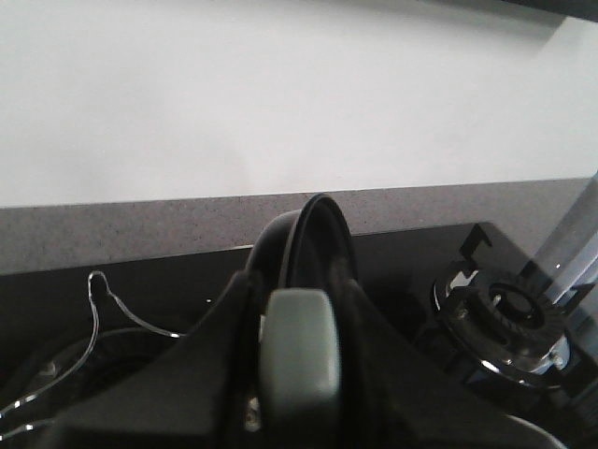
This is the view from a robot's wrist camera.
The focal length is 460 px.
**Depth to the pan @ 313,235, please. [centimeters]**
21.0 centimeters

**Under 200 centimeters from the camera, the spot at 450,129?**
yes

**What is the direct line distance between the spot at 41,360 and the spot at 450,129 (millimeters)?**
619 millimeters

